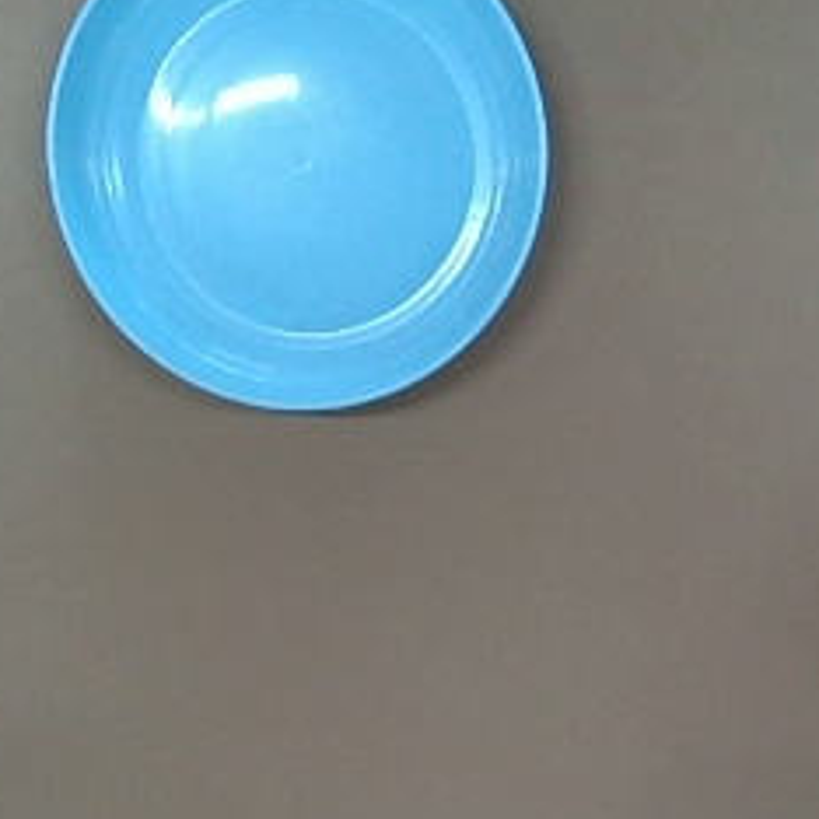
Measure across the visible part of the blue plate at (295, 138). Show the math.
Real size ≈ 20.0 cm
Opposite edges: (47, 148), (544, 148)
Size in pixels = 544 - 47 = 497 px
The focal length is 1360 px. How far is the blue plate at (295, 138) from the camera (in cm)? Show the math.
Depth = focal length · real size / size in pixels = 1360 · 20.0 / 497 = 54.7 cm
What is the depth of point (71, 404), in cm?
58.3
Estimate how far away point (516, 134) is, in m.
0.538
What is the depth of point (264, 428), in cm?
58.2
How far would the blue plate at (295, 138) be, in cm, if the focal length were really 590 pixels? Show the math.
Depth = focal length · real size / size in pixels = 590 · 20.0 / 497 = 23.7 cm
